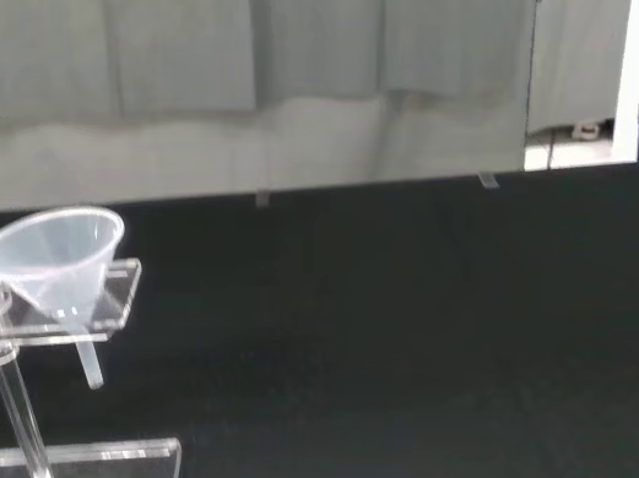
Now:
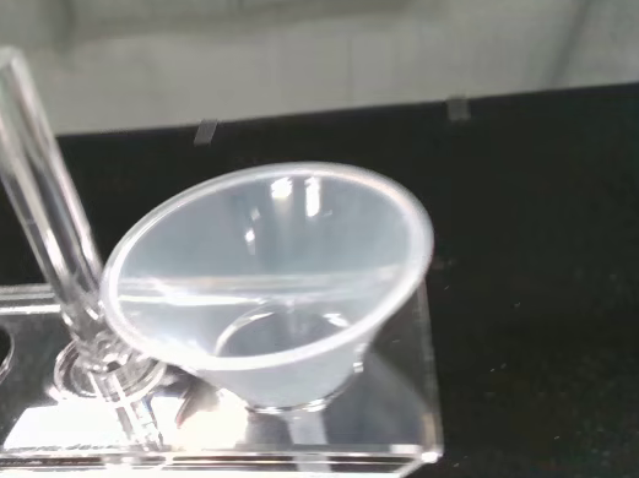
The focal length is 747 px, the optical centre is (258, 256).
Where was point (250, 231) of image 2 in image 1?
[64, 235]
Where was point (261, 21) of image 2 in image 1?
[137, 124]
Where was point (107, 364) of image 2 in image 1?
out of view
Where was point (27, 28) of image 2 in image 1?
out of view
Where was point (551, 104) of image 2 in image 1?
[333, 191]
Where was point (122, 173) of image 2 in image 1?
hidden
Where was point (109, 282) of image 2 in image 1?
out of view
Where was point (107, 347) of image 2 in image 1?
out of view
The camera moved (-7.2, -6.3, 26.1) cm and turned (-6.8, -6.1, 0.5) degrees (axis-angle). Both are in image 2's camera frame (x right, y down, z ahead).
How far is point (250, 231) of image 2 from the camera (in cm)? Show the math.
Same point in image 1: (64, 235)
Lens distortion: small
Corrected for the turn = (64, 235) rotated by (6.8, 6.1, -0.5) degrees = (145, 148)
Disparity in x = 145 - 250 = -105 px
Pixels from centre = 145 - 258 = -113 px
Depth = (focal length · move right - pixels from centre · move ahead) / disparity = (747 · (-7.2) - (-113) · 26.1) / (-105) = (-5378.4 - (-2949.3)) / (-105) = -2429.1 / (-105) = 23.1 cm
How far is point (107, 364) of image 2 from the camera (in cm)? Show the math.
Same point in image 1: out of view, so can't triangulate
Estimated depth ≈ 23.1 cm
